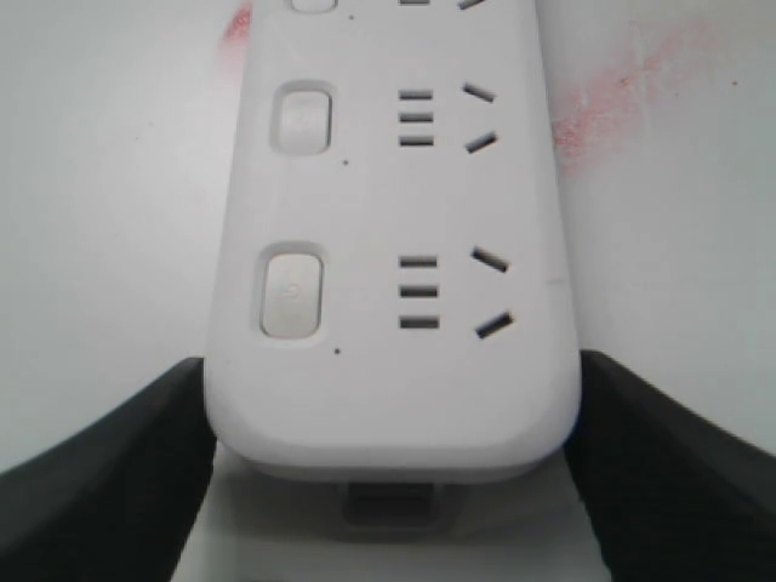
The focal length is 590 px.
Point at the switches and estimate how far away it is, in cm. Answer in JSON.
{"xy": [292, 291], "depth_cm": 10.9}
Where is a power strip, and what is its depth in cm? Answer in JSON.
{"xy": [388, 243], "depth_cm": 11.2}
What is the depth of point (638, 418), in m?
0.097
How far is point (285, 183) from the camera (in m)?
0.118
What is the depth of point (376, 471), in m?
0.075
